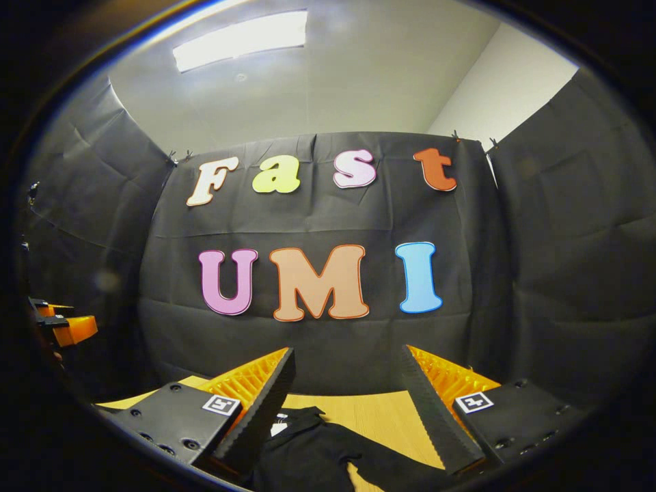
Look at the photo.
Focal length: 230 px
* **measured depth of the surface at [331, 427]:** 13.6 in
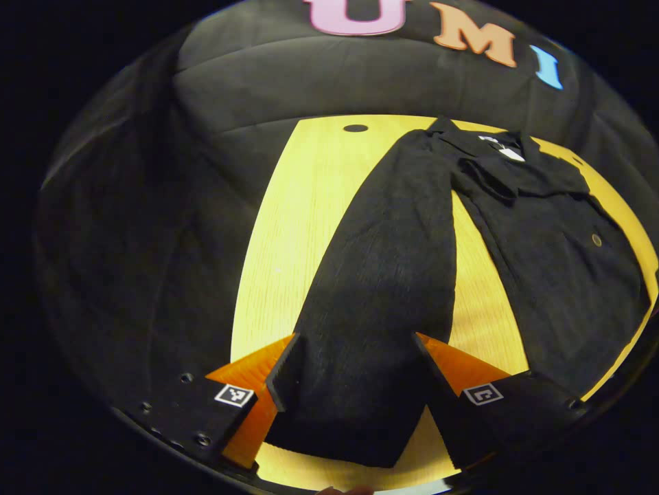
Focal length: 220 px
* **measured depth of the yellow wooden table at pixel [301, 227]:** 8.4 in
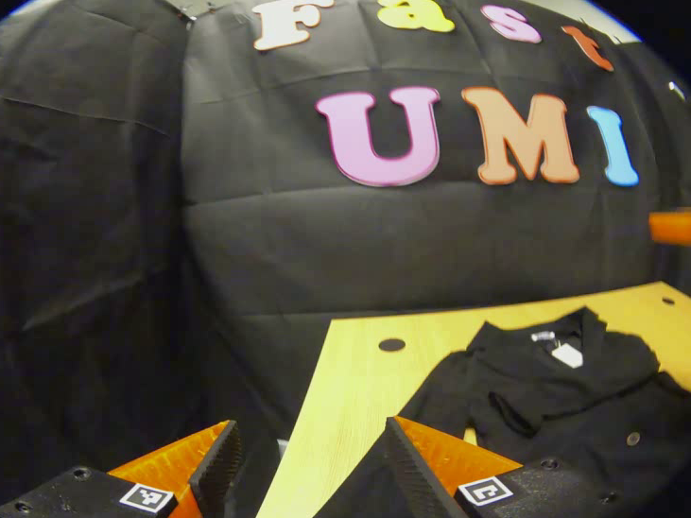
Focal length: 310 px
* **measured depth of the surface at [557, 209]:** 25.5 in
